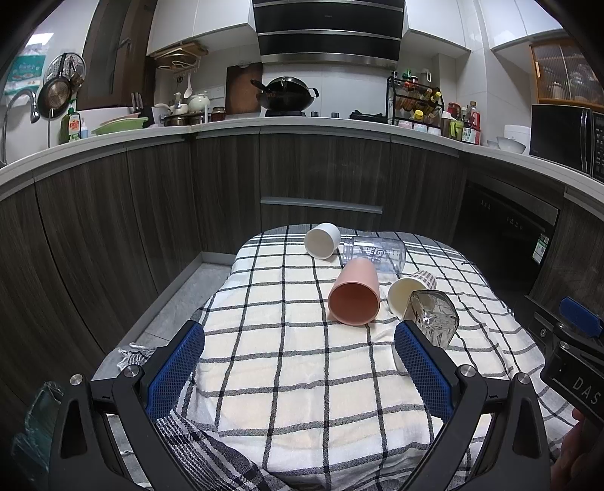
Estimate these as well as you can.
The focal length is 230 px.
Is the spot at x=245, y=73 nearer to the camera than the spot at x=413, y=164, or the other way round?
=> spot at x=413, y=164
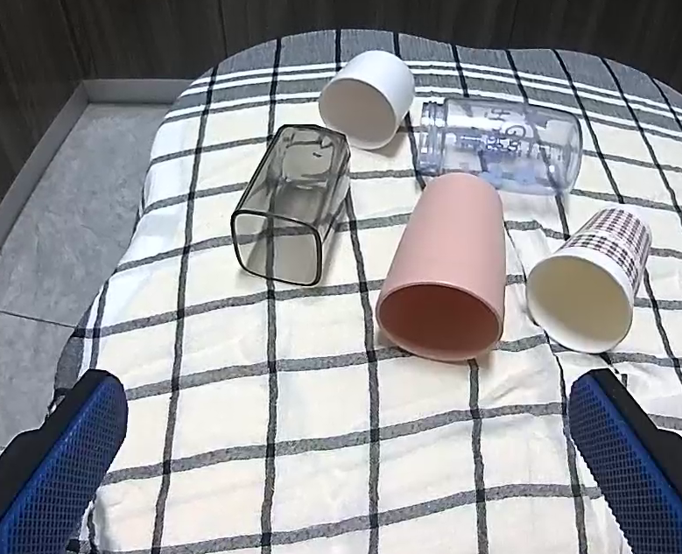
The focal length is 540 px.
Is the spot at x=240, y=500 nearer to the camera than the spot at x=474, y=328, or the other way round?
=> spot at x=240, y=500
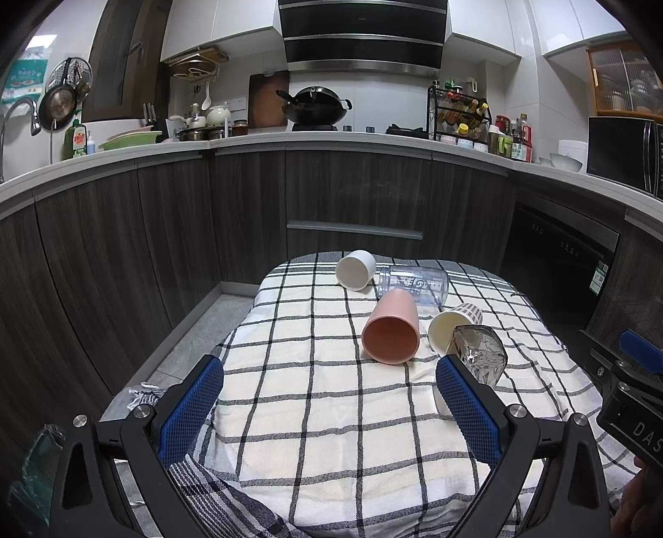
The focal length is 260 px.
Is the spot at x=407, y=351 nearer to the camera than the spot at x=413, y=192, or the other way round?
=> spot at x=407, y=351
